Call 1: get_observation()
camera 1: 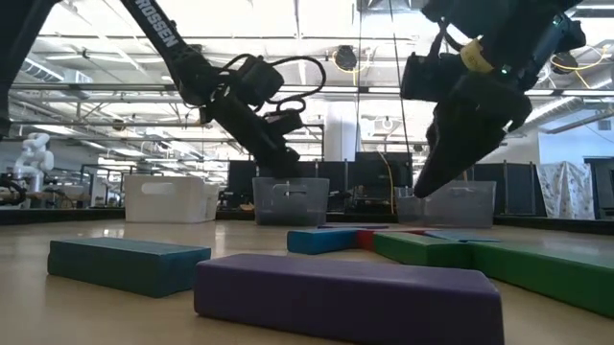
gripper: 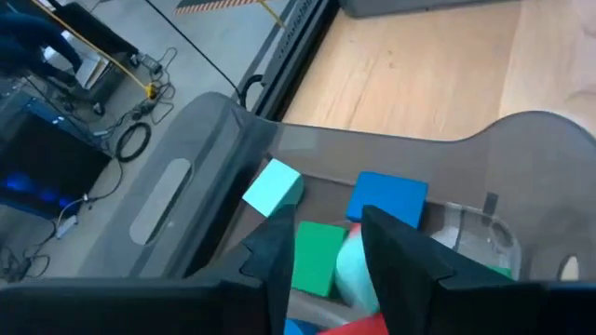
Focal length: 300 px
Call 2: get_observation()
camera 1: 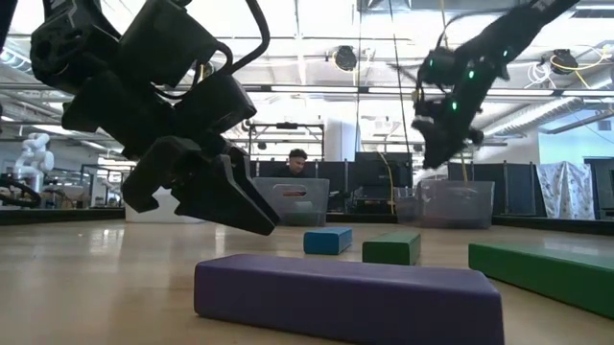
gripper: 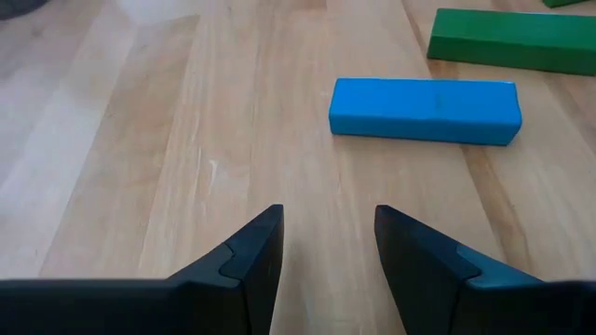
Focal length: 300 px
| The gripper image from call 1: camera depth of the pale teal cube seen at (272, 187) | 203 mm |
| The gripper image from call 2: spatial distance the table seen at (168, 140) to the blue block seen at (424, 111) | 127 mm |
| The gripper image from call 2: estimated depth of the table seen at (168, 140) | 160 mm |
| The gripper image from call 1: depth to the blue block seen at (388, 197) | 161 mm |
